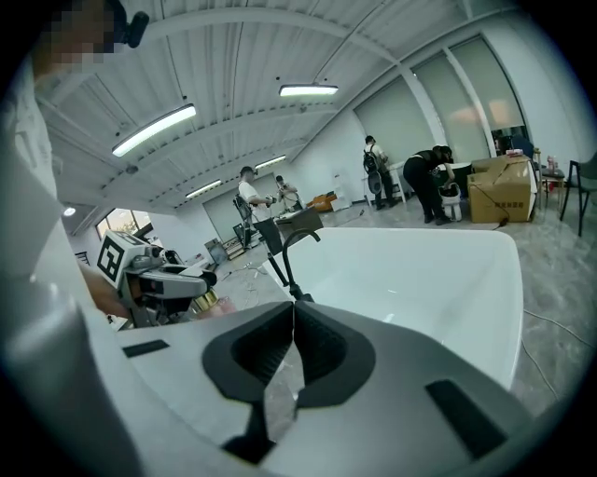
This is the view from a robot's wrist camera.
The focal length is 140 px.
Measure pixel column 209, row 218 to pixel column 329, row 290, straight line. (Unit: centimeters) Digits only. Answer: 493.6
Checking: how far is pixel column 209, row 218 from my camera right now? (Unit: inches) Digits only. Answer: 180.0
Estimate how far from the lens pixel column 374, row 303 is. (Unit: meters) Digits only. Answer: 0.874
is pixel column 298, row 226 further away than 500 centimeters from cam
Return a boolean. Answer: false
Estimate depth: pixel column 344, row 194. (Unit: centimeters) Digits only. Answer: 425.3
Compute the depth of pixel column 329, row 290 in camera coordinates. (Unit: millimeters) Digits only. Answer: 1220
